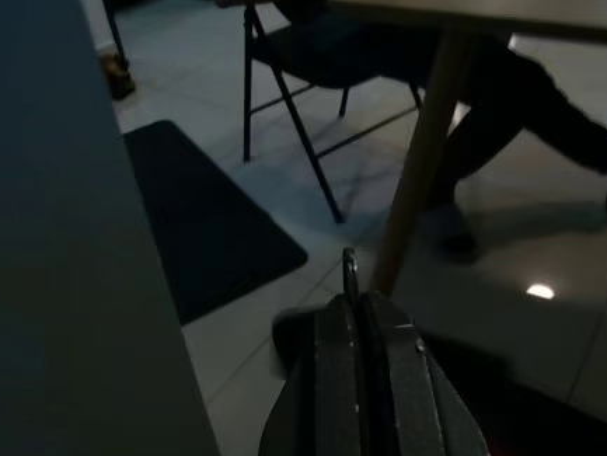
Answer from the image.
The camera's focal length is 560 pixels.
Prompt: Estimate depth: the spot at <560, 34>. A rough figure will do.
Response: The spot at <560, 34> sits about 22 inches away.

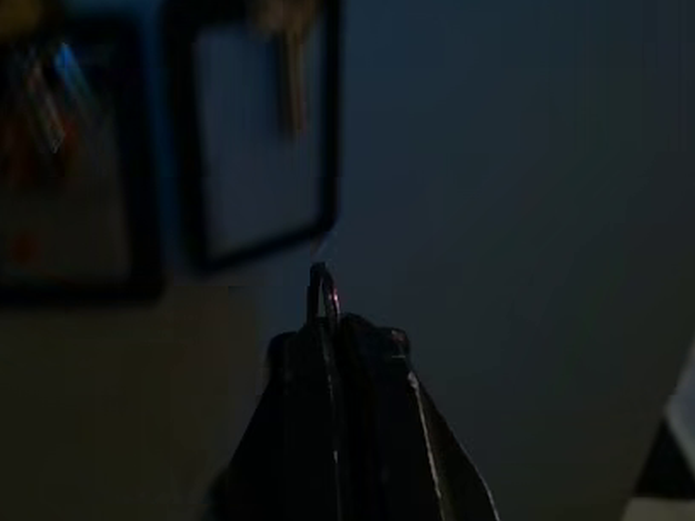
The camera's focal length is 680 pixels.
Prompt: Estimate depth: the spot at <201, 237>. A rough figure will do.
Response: The spot at <201, 237> sits about 10 inches away.

